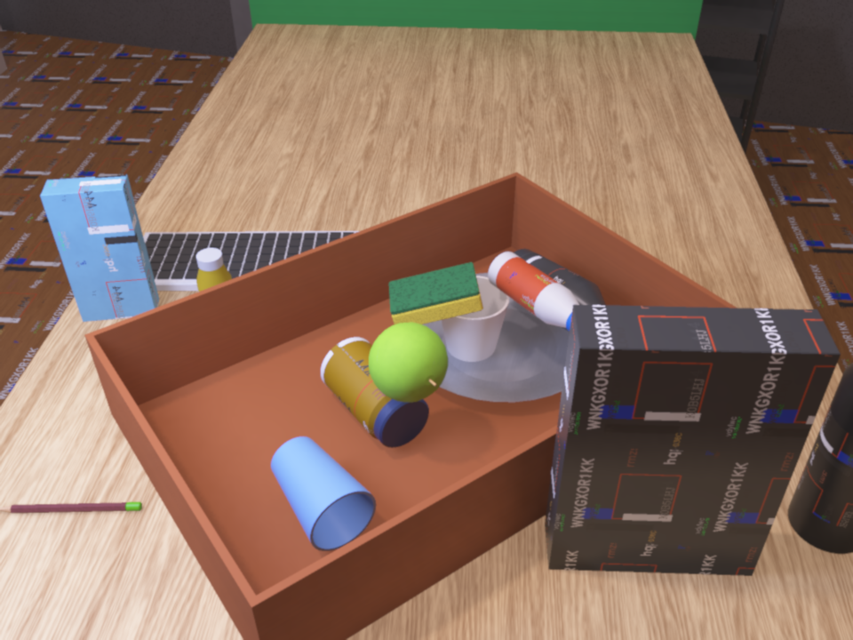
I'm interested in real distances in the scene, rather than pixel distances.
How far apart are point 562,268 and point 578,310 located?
0.377 metres

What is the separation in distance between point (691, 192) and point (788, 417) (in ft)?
2.479

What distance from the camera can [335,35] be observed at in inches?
75.02

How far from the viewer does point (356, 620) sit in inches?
29.44

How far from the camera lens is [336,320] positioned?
110.1 cm

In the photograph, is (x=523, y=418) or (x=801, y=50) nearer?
(x=523, y=418)

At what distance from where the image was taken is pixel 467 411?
0.972 m

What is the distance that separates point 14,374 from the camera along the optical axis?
79.10 inches

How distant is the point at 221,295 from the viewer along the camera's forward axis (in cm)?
97.1

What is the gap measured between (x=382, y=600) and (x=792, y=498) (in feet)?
1.407

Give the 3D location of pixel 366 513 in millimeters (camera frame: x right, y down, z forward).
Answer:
(-59, 191, 833)

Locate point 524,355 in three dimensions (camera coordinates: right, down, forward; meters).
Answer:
(0.121, 0.043, 1.041)

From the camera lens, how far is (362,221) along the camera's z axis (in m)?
1.295

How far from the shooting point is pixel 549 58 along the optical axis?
1.792 meters

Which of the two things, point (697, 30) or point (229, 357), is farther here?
point (697, 30)

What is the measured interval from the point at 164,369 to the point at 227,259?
0.840 ft

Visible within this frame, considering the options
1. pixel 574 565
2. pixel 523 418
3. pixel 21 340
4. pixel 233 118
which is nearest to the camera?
pixel 574 565

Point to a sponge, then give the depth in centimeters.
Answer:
(435, 295), 95.7 centimeters
